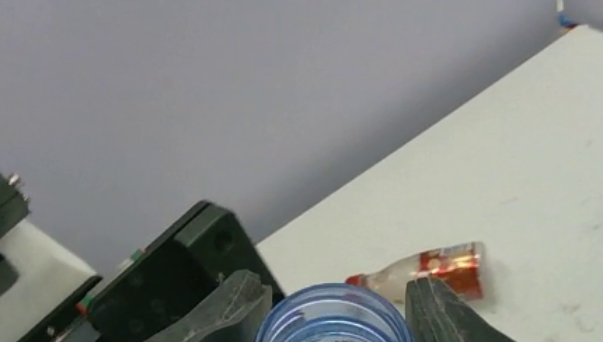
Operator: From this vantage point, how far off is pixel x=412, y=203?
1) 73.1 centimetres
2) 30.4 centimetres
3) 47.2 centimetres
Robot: 1)
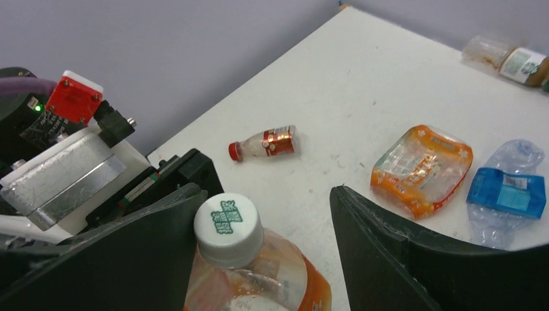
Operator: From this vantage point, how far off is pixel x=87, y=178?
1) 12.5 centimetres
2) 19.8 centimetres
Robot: 1)
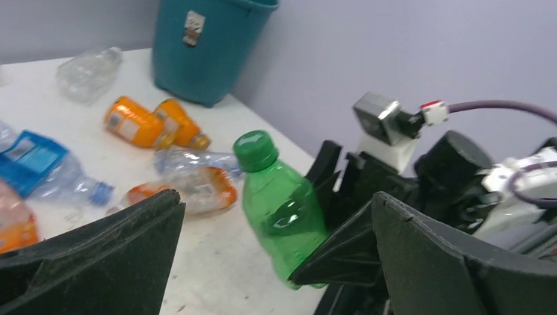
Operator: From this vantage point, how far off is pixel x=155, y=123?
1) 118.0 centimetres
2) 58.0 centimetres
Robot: 2)
